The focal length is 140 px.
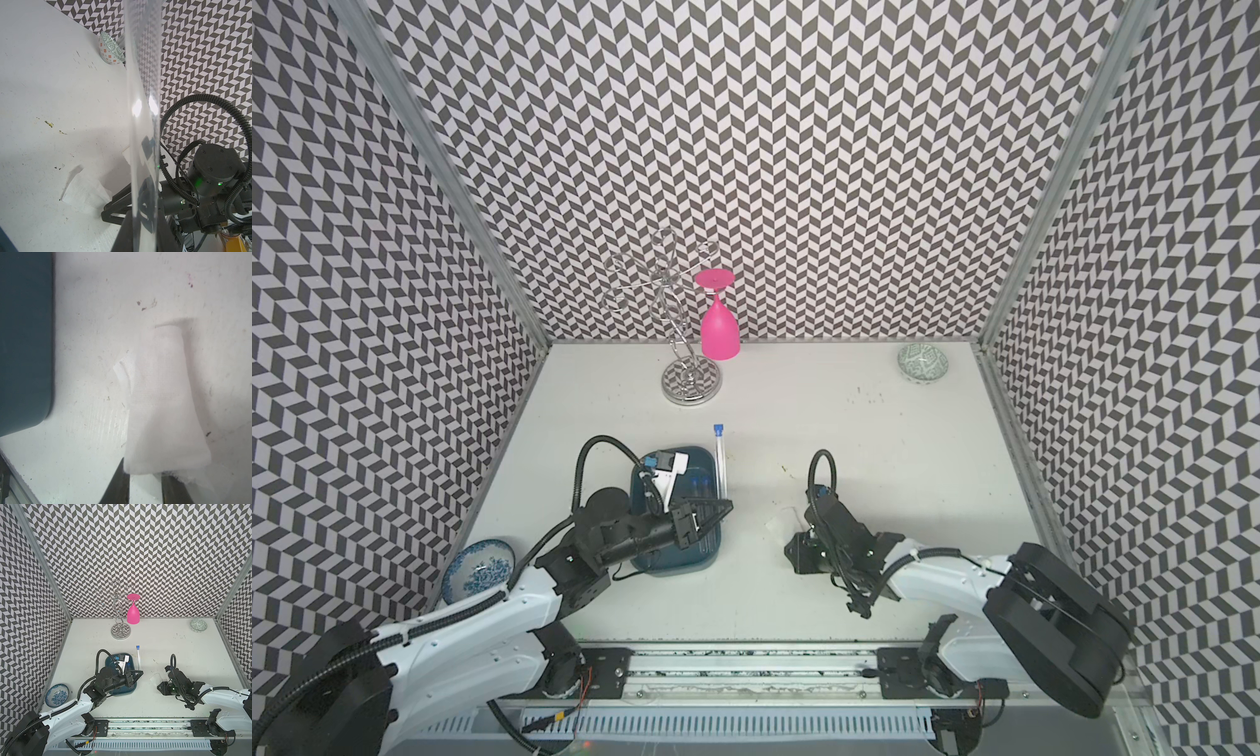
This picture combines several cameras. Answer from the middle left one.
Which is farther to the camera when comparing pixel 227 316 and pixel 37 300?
pixel 37 300

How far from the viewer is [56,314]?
0.170 meters

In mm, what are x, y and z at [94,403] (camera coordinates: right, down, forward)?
(-28, 23, 133)

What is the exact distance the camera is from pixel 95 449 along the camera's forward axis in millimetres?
131

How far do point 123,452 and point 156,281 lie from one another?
0.398ft

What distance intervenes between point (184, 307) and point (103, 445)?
0.120 meters

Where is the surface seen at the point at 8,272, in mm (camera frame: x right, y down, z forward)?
(-100, -84, 132)

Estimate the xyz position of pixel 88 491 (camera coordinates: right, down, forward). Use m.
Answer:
(-0.036, 0.104, 0.137)

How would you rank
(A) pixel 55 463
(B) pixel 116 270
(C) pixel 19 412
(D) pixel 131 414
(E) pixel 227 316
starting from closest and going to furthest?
(E) pixel 227 316, (D) pixel 131 414, (B) pixel 116 270, (C) pixel 19 412, (A) pixel 55 463

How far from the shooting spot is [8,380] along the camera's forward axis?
0.134 m

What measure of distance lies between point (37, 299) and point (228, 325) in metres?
0.171

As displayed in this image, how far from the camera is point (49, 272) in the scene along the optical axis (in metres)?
0.164

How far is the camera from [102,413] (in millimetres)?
127

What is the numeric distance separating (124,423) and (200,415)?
0.187 feet

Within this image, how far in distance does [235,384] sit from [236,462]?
3.9 centimetres

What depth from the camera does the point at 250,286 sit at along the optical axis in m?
0.068

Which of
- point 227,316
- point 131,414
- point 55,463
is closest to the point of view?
point 227,316

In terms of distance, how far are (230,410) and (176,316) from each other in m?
0.060

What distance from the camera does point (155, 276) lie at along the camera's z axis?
9.9 cm

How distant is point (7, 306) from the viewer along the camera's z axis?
0.133 meters

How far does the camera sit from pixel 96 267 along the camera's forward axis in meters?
0.134

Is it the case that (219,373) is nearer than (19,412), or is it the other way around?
(219,373)
